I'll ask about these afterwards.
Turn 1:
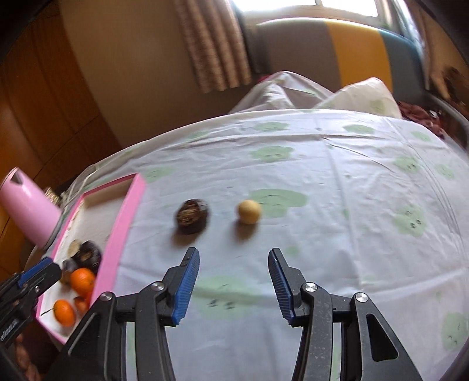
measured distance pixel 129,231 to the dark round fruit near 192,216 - 118 mm.
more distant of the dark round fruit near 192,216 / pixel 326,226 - The dark round fruit near 192,216.
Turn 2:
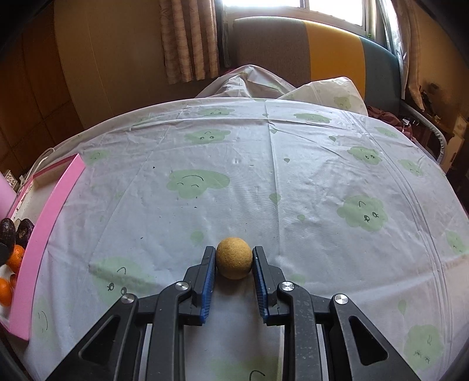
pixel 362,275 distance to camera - 105 mm.
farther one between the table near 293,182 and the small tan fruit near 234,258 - The table.
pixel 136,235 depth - 145 mm.
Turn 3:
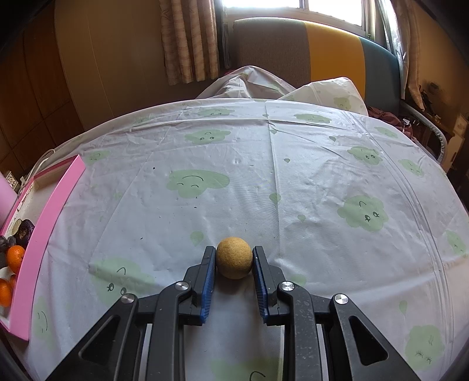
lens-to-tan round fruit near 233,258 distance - 106 mm.
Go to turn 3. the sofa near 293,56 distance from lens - 649 mm.
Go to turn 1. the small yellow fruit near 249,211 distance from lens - 185 mm.
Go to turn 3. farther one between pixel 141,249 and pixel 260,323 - Pixel 141,249.
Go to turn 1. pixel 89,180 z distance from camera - 421 mm.
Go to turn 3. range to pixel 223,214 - 154 mm.
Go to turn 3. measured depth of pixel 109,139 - 292 mm.
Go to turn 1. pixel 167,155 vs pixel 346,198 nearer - Pixel 346,198.
